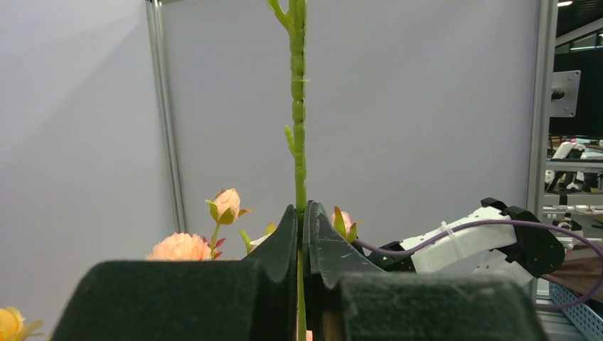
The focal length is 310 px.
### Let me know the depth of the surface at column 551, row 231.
49.9cm

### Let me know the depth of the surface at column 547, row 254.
50.0cm

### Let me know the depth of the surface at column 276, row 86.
87.6cm

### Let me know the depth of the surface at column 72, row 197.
70.5cm

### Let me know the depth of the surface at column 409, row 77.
77.0cm

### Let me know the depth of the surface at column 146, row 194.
91.8cm

